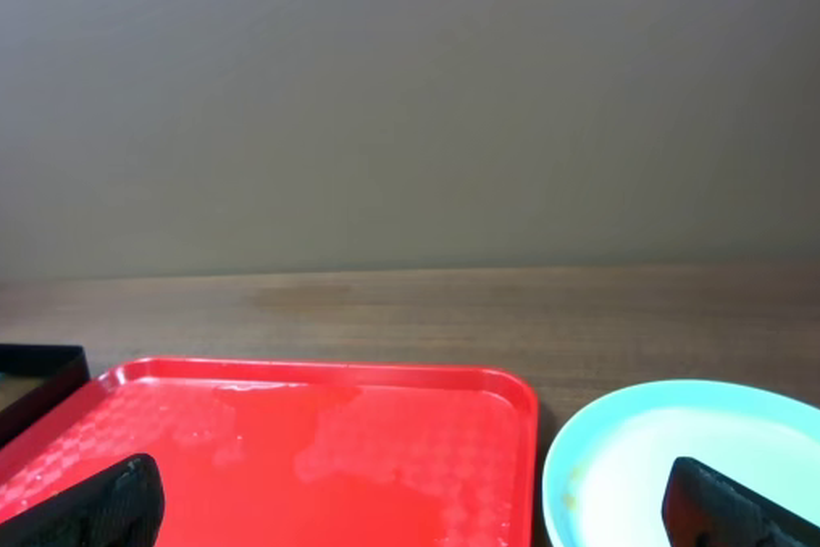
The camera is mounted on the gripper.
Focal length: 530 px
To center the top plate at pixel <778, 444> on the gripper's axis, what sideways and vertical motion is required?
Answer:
right 8.6 inches and down 5.6 inches
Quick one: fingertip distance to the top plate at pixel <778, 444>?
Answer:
about 12.3 inches
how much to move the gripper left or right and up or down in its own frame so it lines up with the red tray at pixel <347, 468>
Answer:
left 1.8 inches and down 7.4 inches
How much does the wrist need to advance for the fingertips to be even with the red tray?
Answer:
about 7.9 inches
